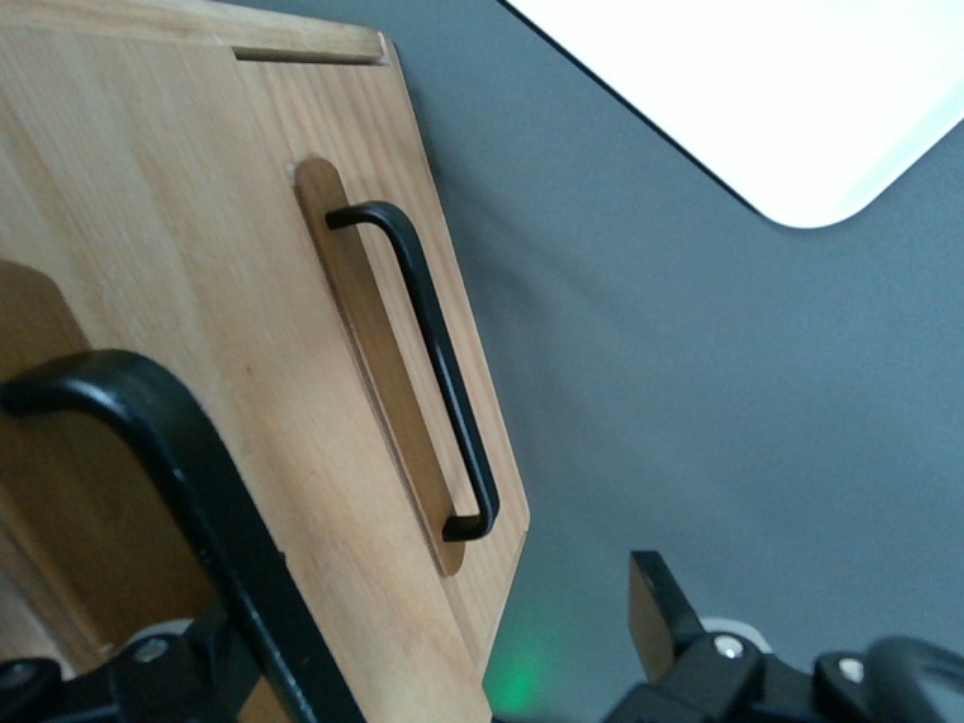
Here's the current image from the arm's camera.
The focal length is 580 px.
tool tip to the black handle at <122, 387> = 9 centimeters
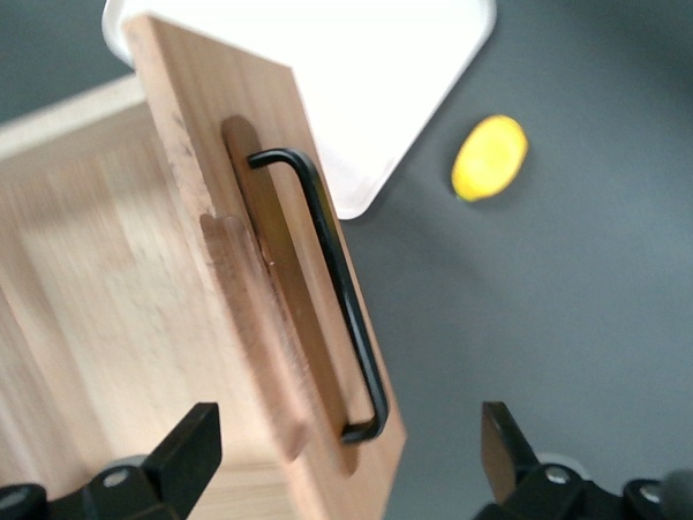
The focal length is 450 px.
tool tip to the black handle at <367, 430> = 10 centimeters
